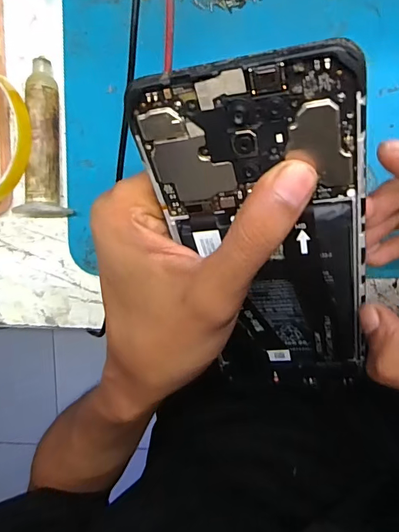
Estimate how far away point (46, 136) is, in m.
0.223
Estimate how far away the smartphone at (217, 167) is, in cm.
16.4
